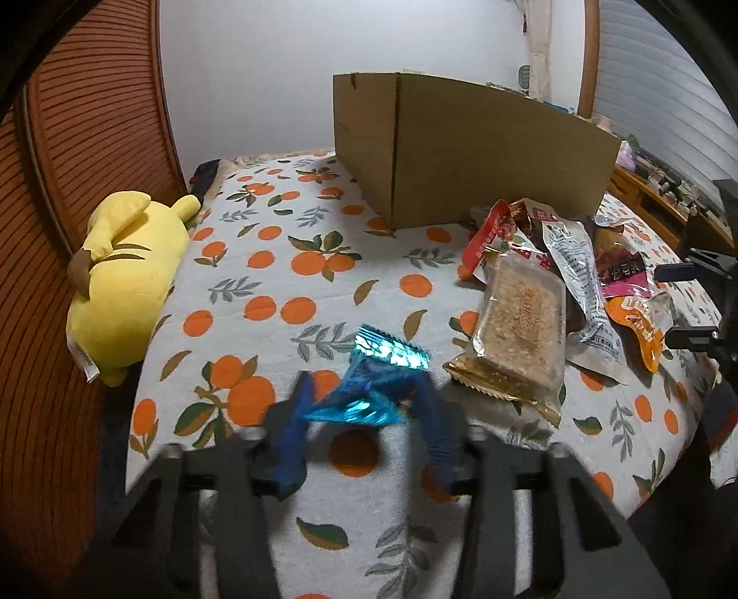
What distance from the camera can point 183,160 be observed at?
156.1cm

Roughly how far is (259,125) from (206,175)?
3.491 feet

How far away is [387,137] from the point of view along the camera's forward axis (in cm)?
17.4

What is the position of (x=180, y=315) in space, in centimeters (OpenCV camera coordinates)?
(-12.0, 0.6, 15.5)

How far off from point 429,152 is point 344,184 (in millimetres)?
132

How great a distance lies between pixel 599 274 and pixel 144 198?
65.4 cm

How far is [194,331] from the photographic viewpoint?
0.484 feet

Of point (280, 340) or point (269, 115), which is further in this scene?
point (269, 115)

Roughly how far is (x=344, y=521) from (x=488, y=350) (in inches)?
3.70

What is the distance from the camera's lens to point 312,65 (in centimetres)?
137.1

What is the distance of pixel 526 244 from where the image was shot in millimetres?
180

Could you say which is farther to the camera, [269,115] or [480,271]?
[269,115]

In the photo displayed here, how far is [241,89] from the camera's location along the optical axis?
1.352 metres

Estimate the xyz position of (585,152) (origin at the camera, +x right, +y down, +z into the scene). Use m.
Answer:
(0.227, -0.160, 0.195)

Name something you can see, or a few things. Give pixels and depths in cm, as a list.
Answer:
- cardboard box (461, 152): 17.9 cm
- blue foil snack (371, 383): 10.8 cm
- orange-print cloth (277, 258): 19.5 cm

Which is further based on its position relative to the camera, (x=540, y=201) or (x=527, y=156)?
(x=540, y=201)

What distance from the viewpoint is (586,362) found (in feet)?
0.421

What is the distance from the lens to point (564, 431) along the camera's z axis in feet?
0.350
